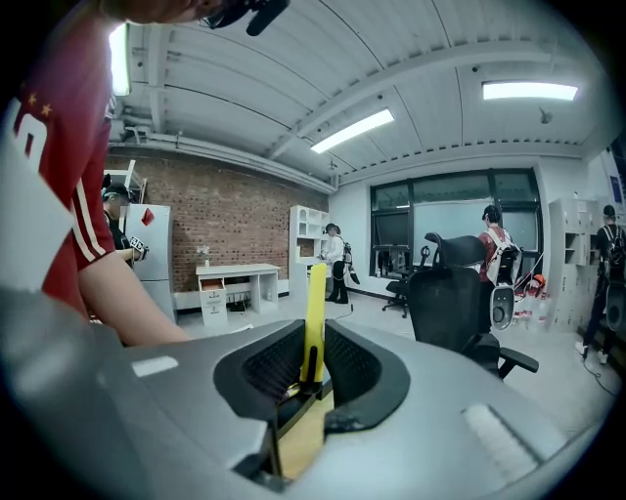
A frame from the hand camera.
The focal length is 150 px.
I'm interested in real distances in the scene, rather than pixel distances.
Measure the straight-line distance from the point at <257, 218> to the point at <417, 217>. Approximately 10.4 feet.
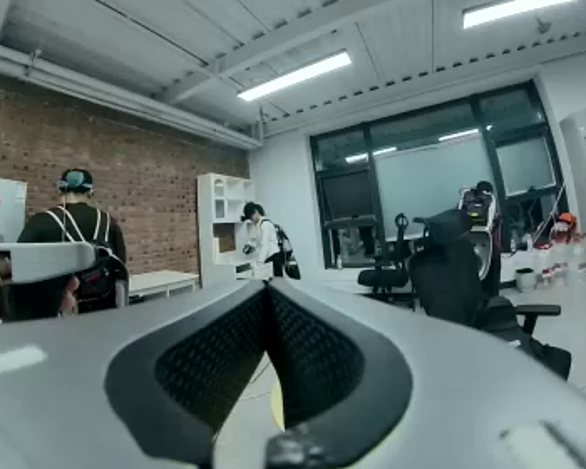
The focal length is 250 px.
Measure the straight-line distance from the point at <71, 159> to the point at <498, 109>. Approximately 17.0 feet.
